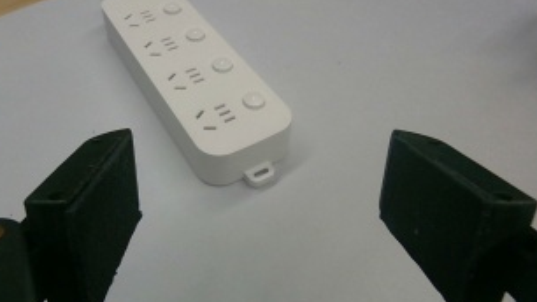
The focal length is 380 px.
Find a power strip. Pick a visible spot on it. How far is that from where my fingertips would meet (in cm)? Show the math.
Where the fingertips would meet: pixel (267, 179), depth: about 11.2 cm
Power strip: pixel (227, 118), depth: about 24.4 cm
Forward = object depth - fingertip depth = 24.4 - 11.2 = 13.2 cm
Right of the fingertips: about -1.4 cm
Down from the fingertips: about -3.6 cm
Straight-line distance = sqrt(forward^2 + right^2 + down^2) = sqrt(13.2^2 + (-1.4)^2 + (-3.6)^2) = 13.8 cm
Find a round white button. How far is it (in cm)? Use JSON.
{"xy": [195, 35], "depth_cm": 29.3}
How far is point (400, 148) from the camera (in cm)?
10.0
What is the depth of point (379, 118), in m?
0.29
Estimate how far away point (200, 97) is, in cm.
25.5
